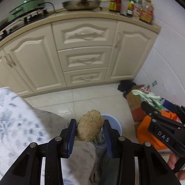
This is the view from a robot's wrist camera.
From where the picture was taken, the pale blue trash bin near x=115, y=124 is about 60.4 centimetres away.
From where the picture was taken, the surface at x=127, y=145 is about 6.1 centimetres away.
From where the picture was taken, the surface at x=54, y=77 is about 75.1 centimetres away.
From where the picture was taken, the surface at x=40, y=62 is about 56.6 centimetres away.
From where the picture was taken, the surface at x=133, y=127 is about 80.8 centimetres away.
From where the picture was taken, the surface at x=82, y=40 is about 51.8 centimetres away.
